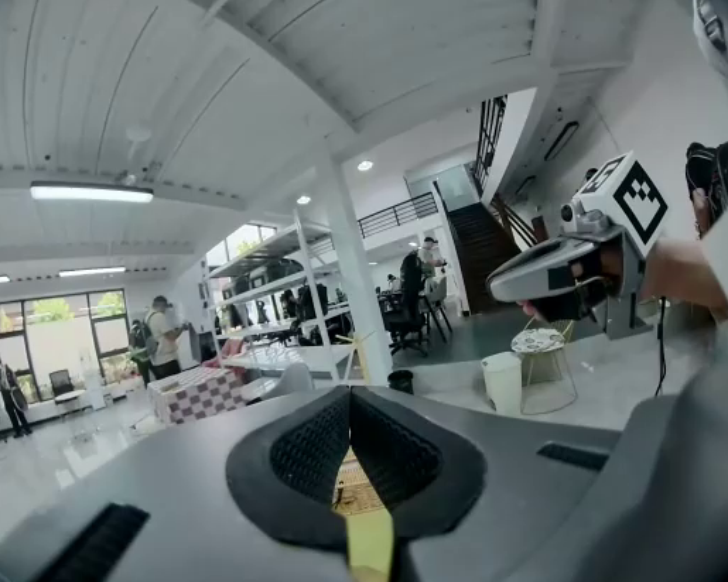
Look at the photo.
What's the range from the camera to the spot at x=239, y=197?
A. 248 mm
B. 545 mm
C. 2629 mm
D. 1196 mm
C
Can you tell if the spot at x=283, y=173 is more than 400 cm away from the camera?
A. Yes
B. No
B
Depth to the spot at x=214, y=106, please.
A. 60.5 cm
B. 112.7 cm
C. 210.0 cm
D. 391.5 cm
B
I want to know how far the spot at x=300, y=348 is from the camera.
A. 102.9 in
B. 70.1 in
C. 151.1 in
A
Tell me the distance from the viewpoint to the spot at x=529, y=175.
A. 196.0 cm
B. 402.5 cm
B
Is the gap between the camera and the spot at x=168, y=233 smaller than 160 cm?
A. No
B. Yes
A
